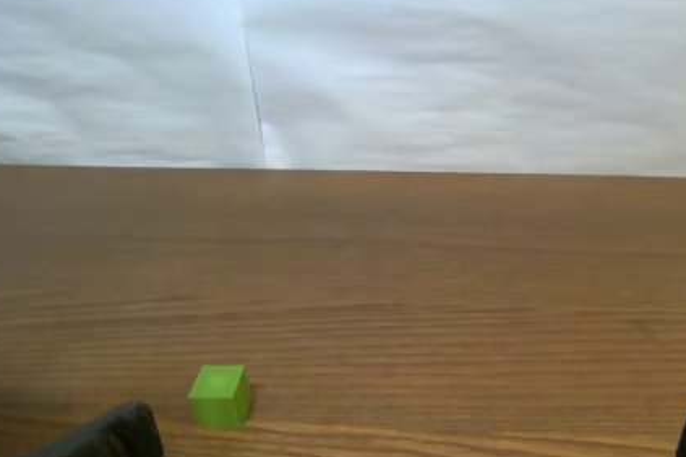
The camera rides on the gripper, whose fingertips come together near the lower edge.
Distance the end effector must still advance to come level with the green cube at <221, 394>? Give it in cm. 16.2
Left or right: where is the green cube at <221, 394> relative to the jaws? left
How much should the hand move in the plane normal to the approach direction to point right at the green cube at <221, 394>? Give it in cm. left 11.6, down 13.4
